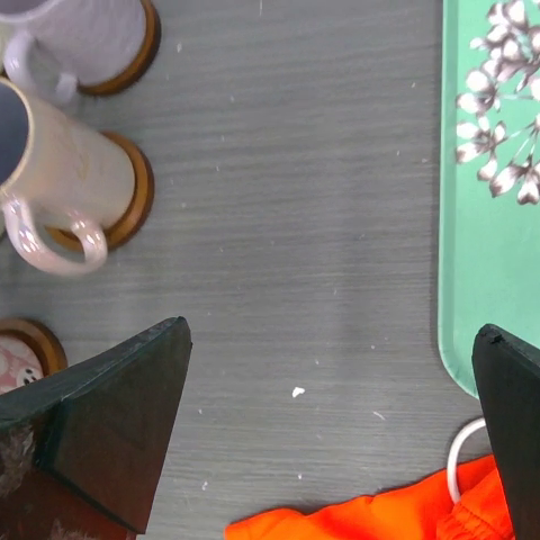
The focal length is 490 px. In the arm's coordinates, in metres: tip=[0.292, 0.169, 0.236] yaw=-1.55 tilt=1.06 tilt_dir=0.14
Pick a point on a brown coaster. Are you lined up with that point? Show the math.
Brown coaster: at (124, 230)
Where the gripper would land if lowered vertically: (396, 349)
Gap right in the image ≈ -0.225 m
Gap up in the image ≈ 0.101 m
Image right, in the arm's axes = (cos(yaw), sin(yaw)) = (cos(-1.55), sin(-1.55)) = (0.021, -1.000)
Image up, in the arm's axes = (-sin(yaw), cos(yaw)) = (1.000, 0.021)
Move = gap right * image right + gap up * image up = -0.225 * (0.021, -1.000) + 0.101 * (1.000, 0.021) = (0.096, 0.227) m
New position = tip + move = (0.292, 0.169) + (0.096, 0.227) = (0.388, 0.396) m
Distance to move = sqrt(0.096^2 + 0.227^2) = 0.246 m
Lined up (within 0.02 m)? 0.246 >= 0.02, so no
